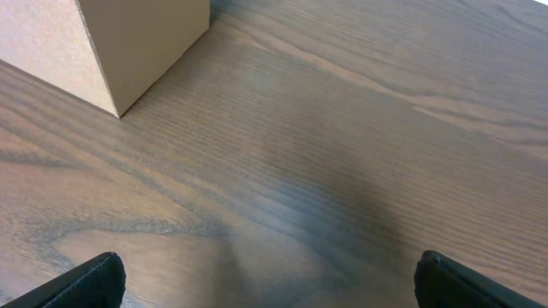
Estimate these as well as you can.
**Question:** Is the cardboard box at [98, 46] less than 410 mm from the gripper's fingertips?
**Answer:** Yep.

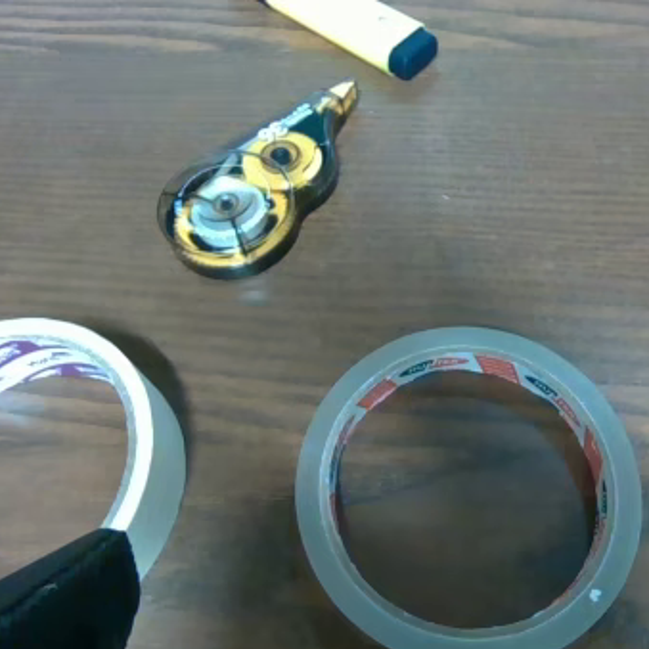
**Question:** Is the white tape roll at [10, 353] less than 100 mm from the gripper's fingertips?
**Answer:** Nope.

